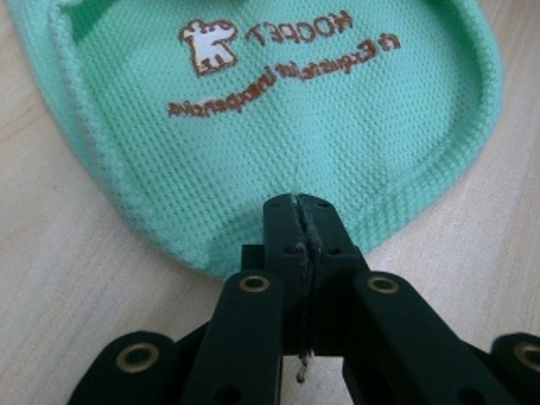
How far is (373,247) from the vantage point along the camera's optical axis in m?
0.11

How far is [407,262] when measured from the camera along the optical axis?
11.8cm

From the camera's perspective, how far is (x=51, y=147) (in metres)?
0.11

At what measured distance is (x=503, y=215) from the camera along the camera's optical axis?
0.425ft

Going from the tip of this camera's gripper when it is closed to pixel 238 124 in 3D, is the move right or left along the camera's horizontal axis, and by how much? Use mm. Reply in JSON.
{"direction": "left", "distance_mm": 19}

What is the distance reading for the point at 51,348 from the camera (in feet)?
0.31

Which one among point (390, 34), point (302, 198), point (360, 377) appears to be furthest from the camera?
point (390, 34)

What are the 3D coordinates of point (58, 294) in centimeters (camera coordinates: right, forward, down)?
(-5.9, 10.0, 2.6)

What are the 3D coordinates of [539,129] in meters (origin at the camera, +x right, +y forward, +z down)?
(0.105, 0.144, -0.029)

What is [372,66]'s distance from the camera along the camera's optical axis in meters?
0.14

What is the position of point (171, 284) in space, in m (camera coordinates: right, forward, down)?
(-0.029, 0.105, 0.024)

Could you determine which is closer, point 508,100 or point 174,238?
point 174,238

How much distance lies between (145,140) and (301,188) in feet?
0.16

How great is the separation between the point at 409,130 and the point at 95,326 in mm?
120

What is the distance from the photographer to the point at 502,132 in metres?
0.14

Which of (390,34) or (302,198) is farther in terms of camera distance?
(390,34)

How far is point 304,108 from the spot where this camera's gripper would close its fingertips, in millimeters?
41

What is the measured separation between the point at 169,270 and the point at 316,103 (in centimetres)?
7.5

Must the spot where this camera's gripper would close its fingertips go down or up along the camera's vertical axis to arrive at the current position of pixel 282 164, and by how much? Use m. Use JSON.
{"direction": "up", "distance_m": 0.018}

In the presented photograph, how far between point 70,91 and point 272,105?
0.201 ft

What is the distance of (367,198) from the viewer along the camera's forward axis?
4.77 inches

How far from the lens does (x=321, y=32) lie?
140 millimetres

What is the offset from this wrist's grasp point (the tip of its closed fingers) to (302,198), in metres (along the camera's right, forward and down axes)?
(0.000, -0.017, -0.008)

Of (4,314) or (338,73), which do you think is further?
(338,73)

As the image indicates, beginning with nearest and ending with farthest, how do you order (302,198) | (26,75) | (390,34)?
1. (302,198)
2. (26,75)
3. (390,34)

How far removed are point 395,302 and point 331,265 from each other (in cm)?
1.5

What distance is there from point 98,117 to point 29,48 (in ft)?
0.17
